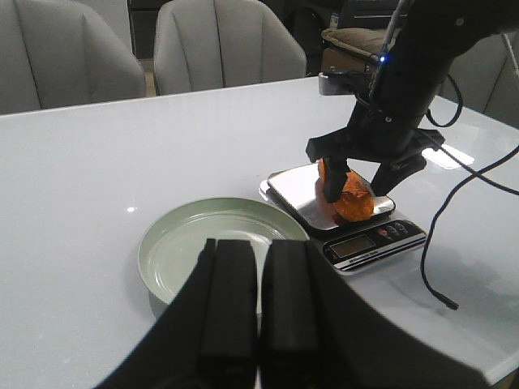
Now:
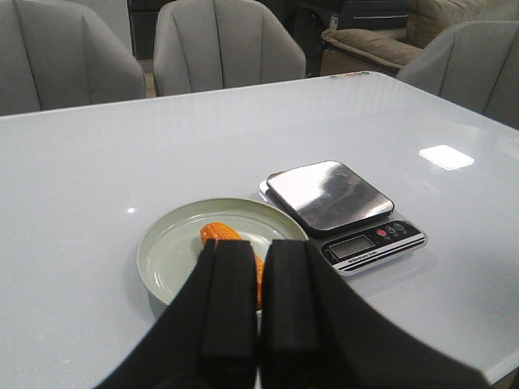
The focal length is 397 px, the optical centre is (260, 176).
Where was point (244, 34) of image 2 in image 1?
[244, 33]
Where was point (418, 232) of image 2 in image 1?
[419, 231]
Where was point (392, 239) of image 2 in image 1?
[394, 239]
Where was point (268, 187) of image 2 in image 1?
[269, 186]
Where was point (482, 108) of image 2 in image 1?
[483, 107]
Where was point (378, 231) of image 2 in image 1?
[379, 230]
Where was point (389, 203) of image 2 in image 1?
[390, 202]
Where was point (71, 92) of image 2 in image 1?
[71, 91]
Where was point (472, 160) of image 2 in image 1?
[472, 159]
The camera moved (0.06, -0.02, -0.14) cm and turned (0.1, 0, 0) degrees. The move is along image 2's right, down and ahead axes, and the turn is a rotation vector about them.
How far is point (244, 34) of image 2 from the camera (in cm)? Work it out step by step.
In image 1: (244, 33)
Lens distortion: small
Corrected for the turn = (244, 33) rotated by (-0.1, 0, 0) degrees = (244, 34)
Shift in x = 244 - 244 = 0 px, too small to triangulate
Estimated depth ≈ 125.1 cm
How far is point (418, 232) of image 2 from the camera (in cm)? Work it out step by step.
In image 1: (419, 231)
Lens distortion: small
Corrected for the turn = (419, 231) rotated by (-0.1, 0, 0) degrees = (419, 232)
Shift in x = 419 - 418 = 1 px, too small to triangulate
Estimated depth ≈ 51.0 cm
